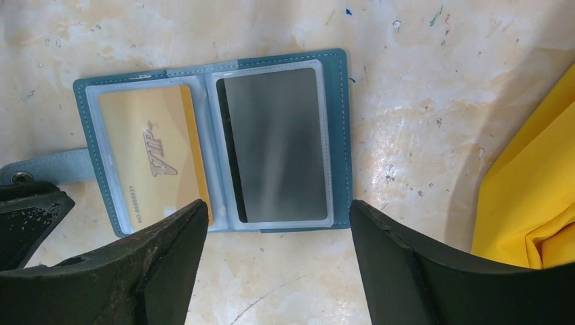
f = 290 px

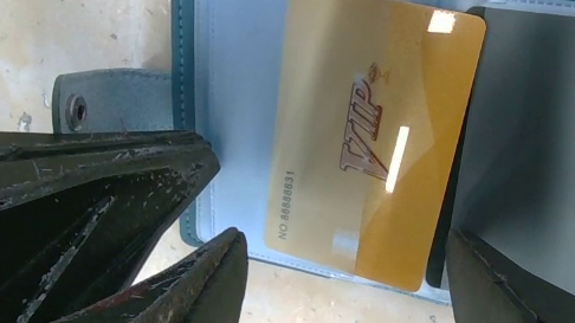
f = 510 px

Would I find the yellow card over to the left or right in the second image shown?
right
